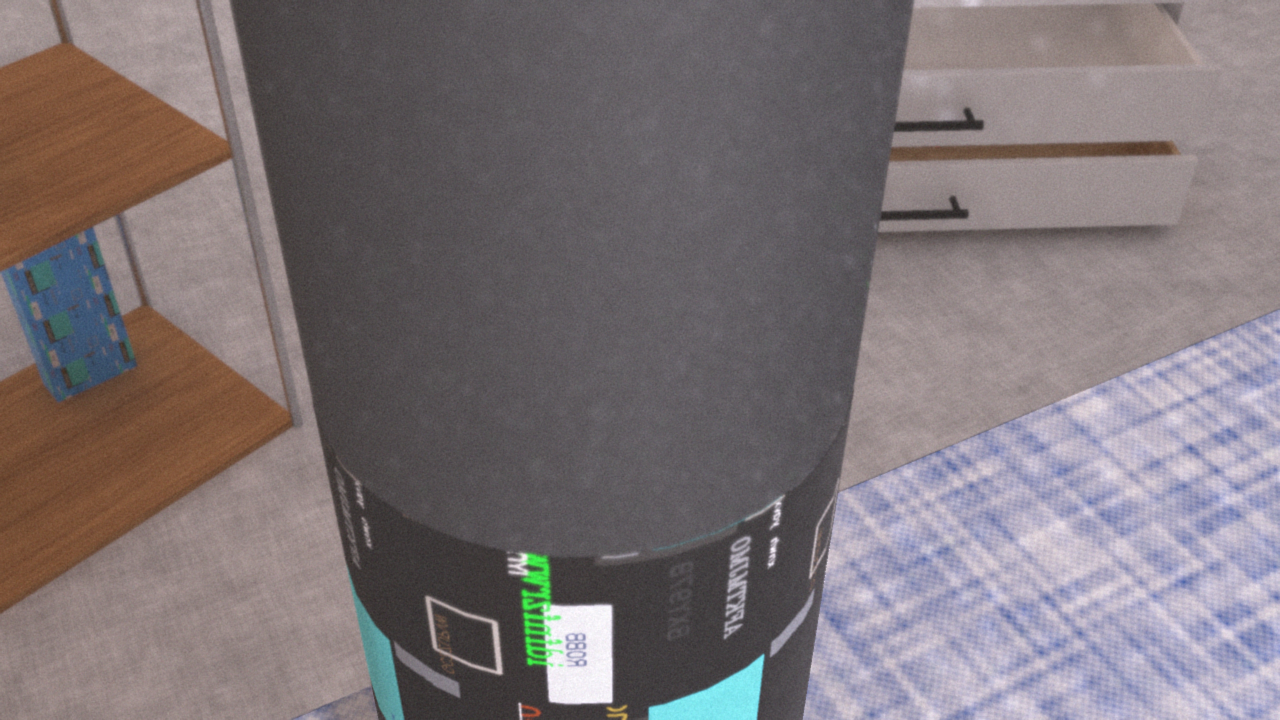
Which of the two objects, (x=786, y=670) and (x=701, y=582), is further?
(x=786, y=670)

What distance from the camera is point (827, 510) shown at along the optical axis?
0.725ft

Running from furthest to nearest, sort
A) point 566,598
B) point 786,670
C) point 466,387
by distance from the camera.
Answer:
point 786,670
point 566,598
point 466,387

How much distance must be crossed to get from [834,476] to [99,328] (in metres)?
1.261

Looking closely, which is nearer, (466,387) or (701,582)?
(466,387)

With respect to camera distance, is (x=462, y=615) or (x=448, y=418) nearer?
(x=448, y=418)

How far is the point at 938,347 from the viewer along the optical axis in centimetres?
144.8

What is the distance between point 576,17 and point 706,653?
11.1cm

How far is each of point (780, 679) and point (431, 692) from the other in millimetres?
60

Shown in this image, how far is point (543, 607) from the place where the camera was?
198mm

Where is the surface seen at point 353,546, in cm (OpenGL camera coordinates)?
(-4.6, -3.0, -21.9)

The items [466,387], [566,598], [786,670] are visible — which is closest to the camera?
[466,387]

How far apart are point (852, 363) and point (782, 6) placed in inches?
2.82

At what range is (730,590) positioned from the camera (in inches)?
8.08

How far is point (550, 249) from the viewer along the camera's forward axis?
15.4 centimetres

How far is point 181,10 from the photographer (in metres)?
1.988

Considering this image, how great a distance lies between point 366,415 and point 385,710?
8.6 cm

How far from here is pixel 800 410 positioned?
7.46 inches

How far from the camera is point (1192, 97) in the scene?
4.864ft

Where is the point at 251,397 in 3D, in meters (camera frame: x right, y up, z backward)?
(-0.390, -0.038, -1.367)

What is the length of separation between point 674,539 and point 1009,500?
9.53 inches

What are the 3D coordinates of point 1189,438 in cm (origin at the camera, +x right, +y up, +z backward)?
(17.3, -2.5, -42.8)

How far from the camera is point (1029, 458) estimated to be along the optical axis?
1.382 feet
